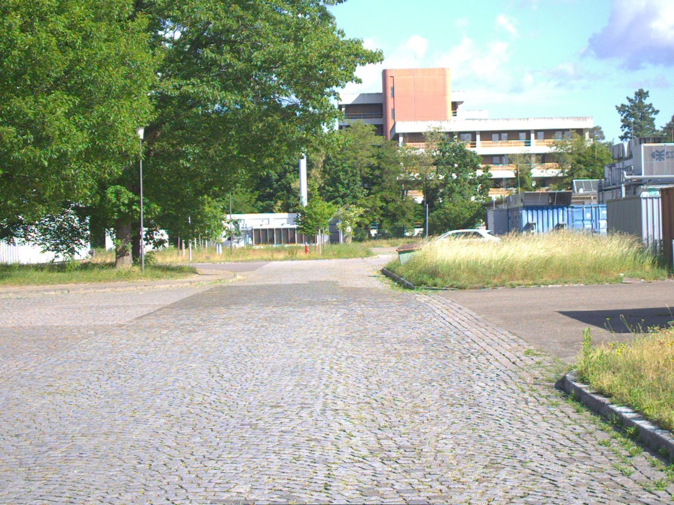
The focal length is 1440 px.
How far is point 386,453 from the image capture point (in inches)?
400

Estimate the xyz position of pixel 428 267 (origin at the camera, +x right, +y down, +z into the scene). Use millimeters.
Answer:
(3053, 504, 48267)

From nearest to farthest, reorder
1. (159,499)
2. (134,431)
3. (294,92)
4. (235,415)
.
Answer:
(159,499)
(134,431)
(235,415)
(294,92)

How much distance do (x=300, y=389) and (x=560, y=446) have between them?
3962 mm

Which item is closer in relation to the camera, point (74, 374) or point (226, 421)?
point (226, 421)

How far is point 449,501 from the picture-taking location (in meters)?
8.32

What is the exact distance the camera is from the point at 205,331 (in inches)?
903

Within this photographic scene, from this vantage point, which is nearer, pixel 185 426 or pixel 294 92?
pixel 185 426

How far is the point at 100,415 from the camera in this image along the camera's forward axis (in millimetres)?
12364

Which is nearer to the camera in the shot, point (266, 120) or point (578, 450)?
point (578, 450)

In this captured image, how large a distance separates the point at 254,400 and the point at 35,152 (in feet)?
92.2

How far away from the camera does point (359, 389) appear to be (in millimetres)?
14192

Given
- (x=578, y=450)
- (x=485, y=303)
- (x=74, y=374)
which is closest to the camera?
(x=578, y=450)

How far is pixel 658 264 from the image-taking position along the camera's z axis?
39.7m

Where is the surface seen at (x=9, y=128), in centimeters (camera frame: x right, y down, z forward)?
(-906, -341, 3990)

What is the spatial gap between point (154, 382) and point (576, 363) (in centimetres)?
515

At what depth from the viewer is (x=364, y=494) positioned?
27.7ft

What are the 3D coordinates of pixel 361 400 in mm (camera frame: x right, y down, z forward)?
(224, 1364, 13410)

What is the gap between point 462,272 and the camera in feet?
130

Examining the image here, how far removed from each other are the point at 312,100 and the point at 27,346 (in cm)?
3530

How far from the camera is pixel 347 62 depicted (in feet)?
168

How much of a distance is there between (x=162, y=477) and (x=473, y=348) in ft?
36.0

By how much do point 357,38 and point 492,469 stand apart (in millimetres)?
53673
